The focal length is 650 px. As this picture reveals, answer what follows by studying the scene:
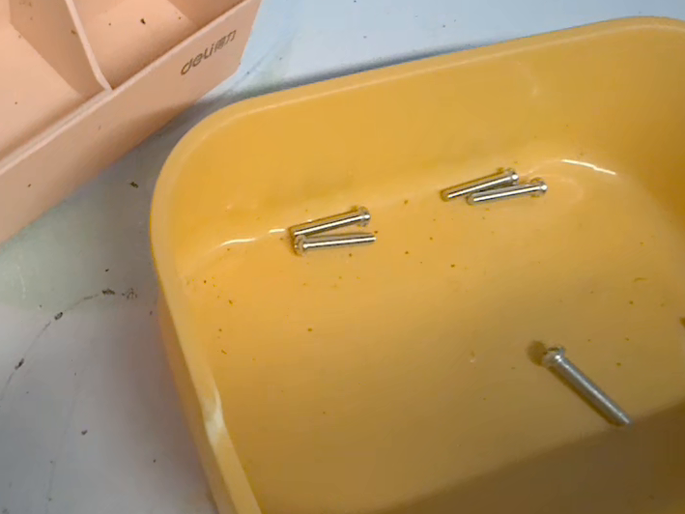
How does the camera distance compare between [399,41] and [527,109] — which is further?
[399,41]

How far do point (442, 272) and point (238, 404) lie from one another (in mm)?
101

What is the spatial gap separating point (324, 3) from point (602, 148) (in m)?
0.138

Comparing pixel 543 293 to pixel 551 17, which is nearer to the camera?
pixel 543 293

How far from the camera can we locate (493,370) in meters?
0.279

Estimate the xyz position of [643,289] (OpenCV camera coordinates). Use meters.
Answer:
(0.112, 0.012, 0.322)

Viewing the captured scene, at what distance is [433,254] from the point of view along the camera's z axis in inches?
11.51

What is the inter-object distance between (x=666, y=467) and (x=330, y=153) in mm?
157

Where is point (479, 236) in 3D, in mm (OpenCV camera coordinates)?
(50, -8, 305)

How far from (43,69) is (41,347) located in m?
0.101

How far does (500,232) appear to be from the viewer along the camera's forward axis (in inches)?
12.19

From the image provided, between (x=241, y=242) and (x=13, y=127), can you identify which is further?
(x=241, y=242)

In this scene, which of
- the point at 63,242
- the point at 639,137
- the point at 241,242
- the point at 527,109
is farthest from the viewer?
the point at 639,137

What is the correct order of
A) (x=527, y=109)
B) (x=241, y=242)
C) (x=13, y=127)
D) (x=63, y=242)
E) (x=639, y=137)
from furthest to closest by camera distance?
(x=639, y=137) > (x=527, y=109) > (x=241, y=242) > (x=63, y=242) > (x=13, y=127)

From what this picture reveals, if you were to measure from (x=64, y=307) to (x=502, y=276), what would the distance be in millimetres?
176

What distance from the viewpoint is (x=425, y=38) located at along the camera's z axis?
14.12 inches

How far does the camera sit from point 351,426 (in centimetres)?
24.7

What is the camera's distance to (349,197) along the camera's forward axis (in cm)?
28.4

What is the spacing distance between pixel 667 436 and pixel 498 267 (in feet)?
0.254

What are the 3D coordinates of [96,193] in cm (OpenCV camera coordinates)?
(-10.0, -2.4, 25.2)

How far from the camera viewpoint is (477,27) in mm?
375

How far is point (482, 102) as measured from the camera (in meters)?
0.284

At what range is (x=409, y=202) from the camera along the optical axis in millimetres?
300
